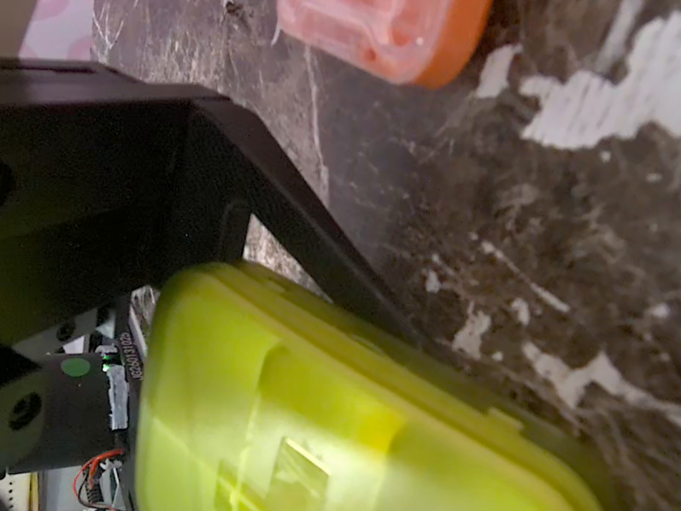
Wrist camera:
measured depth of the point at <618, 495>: 8.7 cm.
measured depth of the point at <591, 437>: 9.2 cm.
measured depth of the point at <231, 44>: 23.2 cm.
